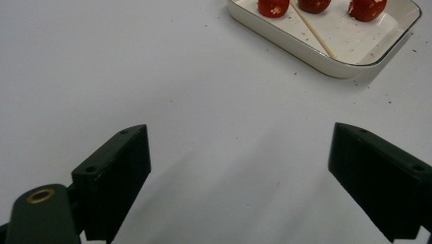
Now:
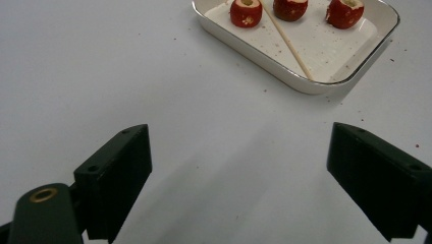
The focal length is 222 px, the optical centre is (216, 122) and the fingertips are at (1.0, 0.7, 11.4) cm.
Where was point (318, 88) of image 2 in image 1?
[346, 71]
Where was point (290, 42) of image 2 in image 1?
[316, 31]
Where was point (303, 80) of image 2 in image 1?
[331, 61]
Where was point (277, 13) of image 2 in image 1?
[302, 5]
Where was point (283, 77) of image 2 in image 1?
[312, 61]
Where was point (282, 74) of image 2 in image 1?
[311, 57]
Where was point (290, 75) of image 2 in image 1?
[320, 56]
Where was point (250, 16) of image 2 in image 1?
[278, 6]
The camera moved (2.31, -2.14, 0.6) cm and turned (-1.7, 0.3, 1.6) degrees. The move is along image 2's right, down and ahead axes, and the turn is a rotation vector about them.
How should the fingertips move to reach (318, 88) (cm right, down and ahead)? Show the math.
Match in image 1: (346, 71)
Lens distortion: small
With the camera's turn undone = (346, 71) rotated by (1.7, -0.3, -1.6) degrees = (344, 61)
Parallax in y = 61 − 88 = -27 px
Pixels from centre = 61 − 122 = -61 px
Depth = (focal length × move down − pixels from centre × move ahead) ÷ parallax = (222 × (-2.14) − (-61) × 0.6) ÷ (-27) = (-475.08 − (-36.6)) ÷ (-27) = -438.48 ÷ (-27) = 16.2 cm
Right of the camera = (x − centre x) × depth ÷ focal length = (318 − 216) × 16.2 ÷ 222 = 7.4 cm
Down from the camera = (y − centre y) × depth ÷ focal length = (88 − 122) × 16.2 ÷ 222 = -2.5 cm
Offset = (right, down, depth) − fingertips = (7.4, -2.5, 16.2) − (1.0, 0.7, 11.4) = (6.4, -3.2, 4.8) cm
Between the fingers? no
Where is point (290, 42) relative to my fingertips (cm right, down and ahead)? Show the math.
Match in image 1: (316, 31)
Lens distortion: small
With the camera's turn undone = (316, 31) rotated by (1.7, -0.3, -1.6) degrees = (313, 21)
Parallax in x = 313 − 290 = 23 px
Pixels from centre = 313 − 216 = 97 px
Depth = (focal length × move right − pixels from centre × move ahead) ÷ parallax = (222 × 2.31 − 97 × 0.6) ÷ 23 = (512.82 − 58.2) ÷ 23 = 454.62 ÷ 23 = 19.8 cm
Right of the camera = (x − centre x) × depth ÷ focal length = (290 − 216) × 19.8 ÷ 222 = 6.6 cm
Down from the camera = (y − centre y) × depth ÷ focal length = (42 − 122) × 19.8 ÷ 222 = -7.1 cm
Offset = (right, down, depth) − fingertips = (6.6, -7.1, 19.8) − (1.0, 0.7, 11.4) = (5.6, -7.8, 8.4) cm
Between the fingers? no
